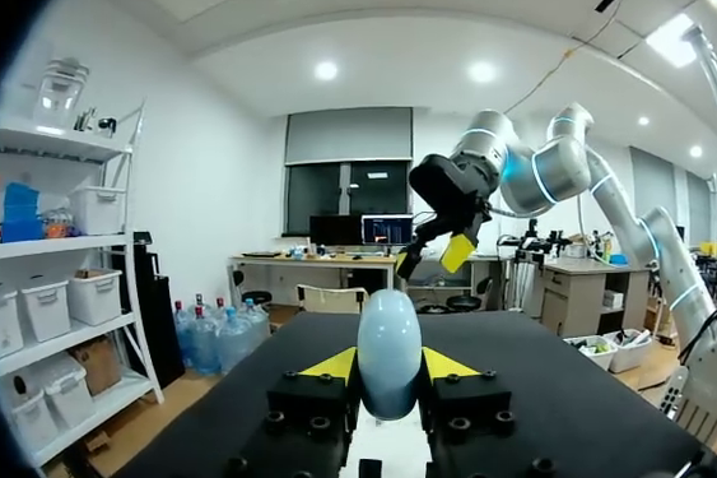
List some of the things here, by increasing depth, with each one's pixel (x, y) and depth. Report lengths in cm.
white storage bin: [603, 360], 117.6 cm
blue plastic water bottle: [204, 357], 136.5 cm
blue plastic water bottle: [236, 335], 139.7 cm
wooden chair: [310, 298], 153.9 cm
wooden desk: [387, 264], 229.7 cm
computer monitor: [324, 230], 276.3 cm
computer monitor: [385, 230], 281.3 cm

